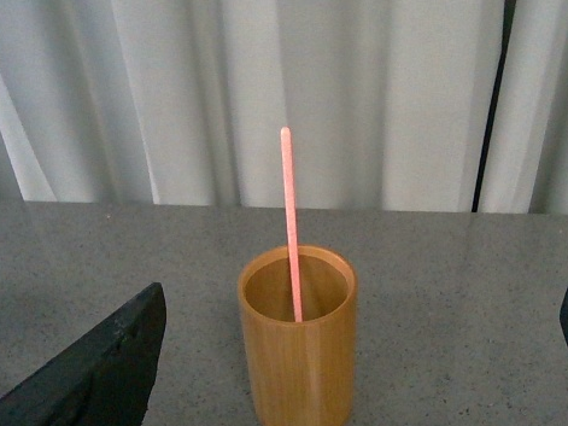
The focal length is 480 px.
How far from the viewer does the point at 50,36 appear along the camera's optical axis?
1.885 ft

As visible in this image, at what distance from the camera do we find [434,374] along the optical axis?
0.41 metres

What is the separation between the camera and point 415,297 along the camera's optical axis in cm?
49.3

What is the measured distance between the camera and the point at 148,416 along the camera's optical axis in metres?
0.40

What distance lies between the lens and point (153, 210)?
659 mm

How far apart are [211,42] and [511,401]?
492mm

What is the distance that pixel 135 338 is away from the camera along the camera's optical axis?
0.09 m

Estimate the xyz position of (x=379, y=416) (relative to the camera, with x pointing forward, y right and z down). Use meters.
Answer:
(0.381, 0.075, 0.160)

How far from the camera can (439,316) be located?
0.47m

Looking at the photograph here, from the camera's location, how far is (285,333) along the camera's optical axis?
0.987 feet

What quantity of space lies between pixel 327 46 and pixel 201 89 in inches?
6.67

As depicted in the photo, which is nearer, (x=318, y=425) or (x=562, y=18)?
(x=318, y=425)

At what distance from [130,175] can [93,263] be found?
186mm

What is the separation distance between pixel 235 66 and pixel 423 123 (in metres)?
0.23

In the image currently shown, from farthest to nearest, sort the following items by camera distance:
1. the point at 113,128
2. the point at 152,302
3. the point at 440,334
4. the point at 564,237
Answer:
the point at 113,128 > the point at 564,237 > the point at 440,334 > the point at 152,302

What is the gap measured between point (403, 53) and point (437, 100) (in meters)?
0.07

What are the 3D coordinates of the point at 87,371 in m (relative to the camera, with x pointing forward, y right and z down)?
(0.076, -0.030, 0.024)

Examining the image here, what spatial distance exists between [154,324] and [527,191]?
614mm

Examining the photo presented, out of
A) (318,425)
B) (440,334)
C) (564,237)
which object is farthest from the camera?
(564,237)

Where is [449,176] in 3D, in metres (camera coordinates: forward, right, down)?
(0.595, 0.209, -0.046)

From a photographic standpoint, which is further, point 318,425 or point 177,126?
point 177,126

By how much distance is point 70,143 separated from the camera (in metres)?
0.65
